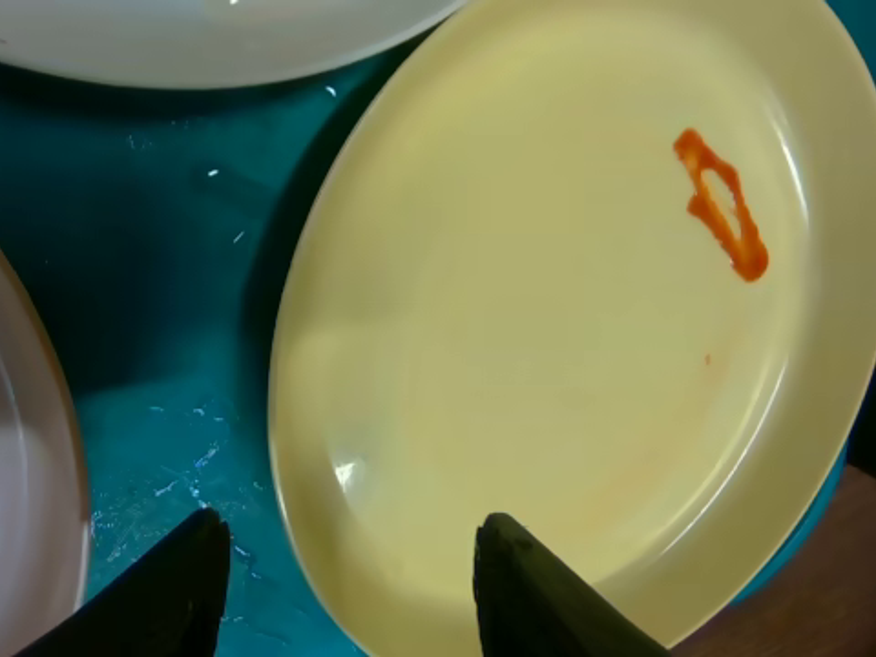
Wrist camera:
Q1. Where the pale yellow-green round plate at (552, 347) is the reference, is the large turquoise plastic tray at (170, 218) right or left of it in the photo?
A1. Left

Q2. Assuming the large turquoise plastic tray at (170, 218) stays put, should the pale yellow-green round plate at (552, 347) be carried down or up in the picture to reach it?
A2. Up

